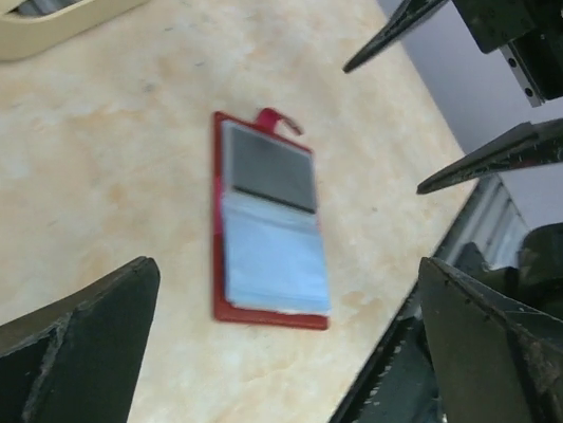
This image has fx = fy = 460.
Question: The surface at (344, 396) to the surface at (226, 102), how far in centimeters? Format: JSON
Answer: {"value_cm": 25}

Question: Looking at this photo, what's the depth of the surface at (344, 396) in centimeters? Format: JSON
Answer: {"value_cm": 34}

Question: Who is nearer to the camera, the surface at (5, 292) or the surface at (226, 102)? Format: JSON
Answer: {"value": "surface at (5, 292)"}

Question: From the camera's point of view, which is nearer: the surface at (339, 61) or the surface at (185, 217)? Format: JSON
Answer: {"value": "surface at (185, 217)"}

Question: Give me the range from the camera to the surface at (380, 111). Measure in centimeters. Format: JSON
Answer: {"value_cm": 54}

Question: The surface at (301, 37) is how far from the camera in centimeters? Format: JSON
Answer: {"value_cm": 47}

